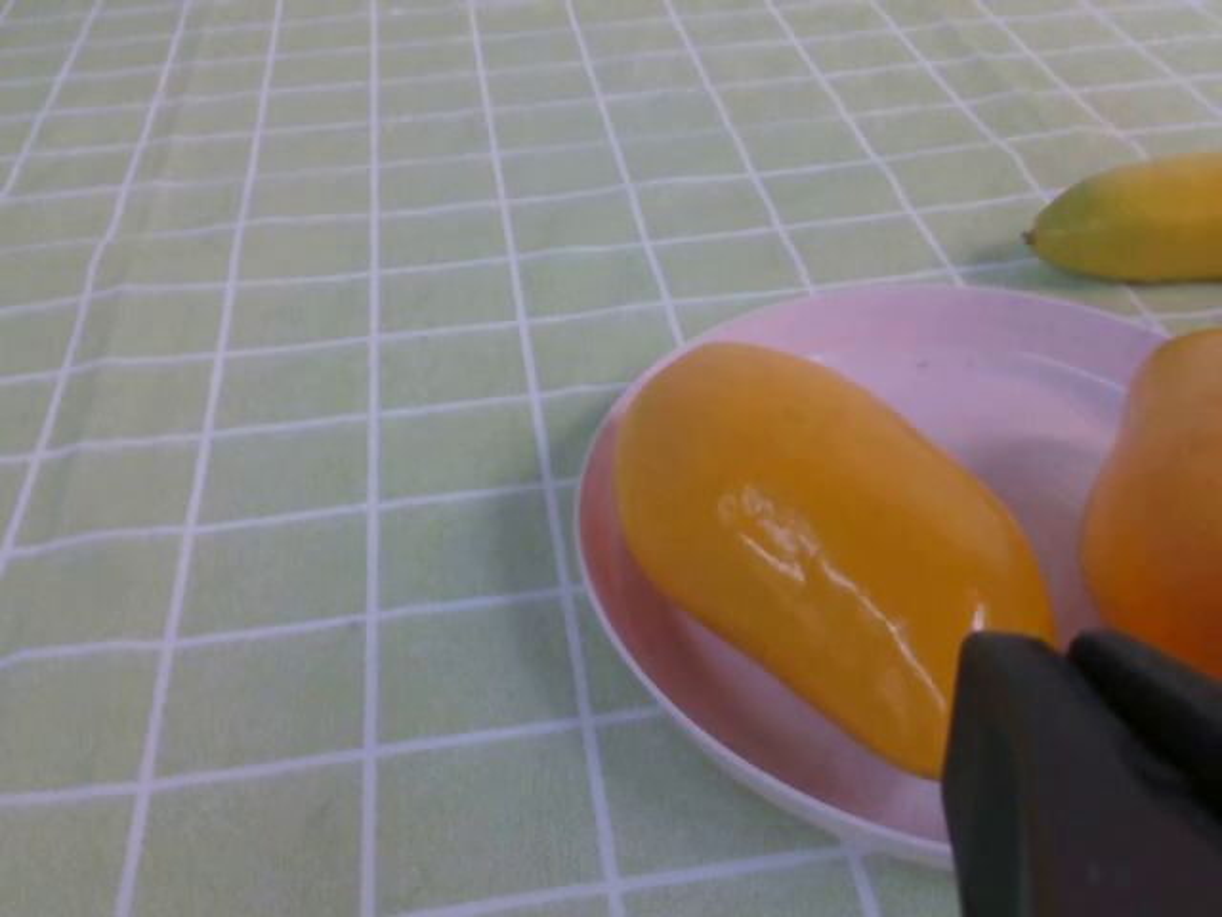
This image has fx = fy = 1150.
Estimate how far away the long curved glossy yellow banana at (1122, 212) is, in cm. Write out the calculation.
True size ≈ 3.5 cm
Opposite edges: (1122, 167), (1122, 279)
Apparent size = 279 - 167 = 112 px
Distance = focal length × true size / apparent size = 1150 × 3.5 / 112 = 35.9 cm
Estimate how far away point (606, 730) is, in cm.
25.8
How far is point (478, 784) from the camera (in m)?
0.25
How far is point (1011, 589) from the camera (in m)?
0.22
